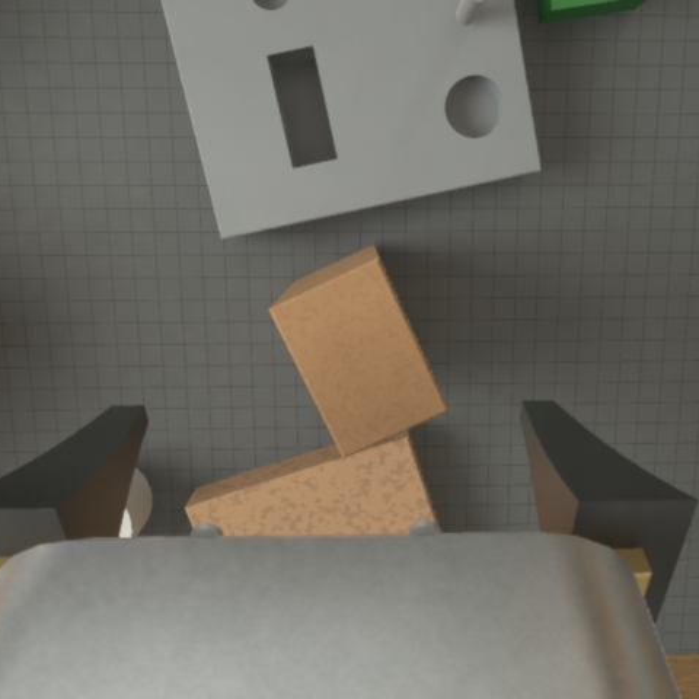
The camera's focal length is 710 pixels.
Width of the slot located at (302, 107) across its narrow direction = 1.5 centimetres
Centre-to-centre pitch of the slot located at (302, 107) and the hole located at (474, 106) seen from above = 5.6 centimetres
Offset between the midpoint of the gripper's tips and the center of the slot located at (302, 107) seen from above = 7.8 centimetres
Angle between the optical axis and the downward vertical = 11 degrees
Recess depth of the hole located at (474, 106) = 1.0 centimetres
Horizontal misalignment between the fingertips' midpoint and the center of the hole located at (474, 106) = 8.9 centimetres
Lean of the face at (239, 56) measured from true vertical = 90 degrees
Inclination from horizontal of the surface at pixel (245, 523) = 0 degrees
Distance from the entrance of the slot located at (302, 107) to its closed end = 2.0 centimetres
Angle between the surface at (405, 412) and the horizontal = 0 degrees
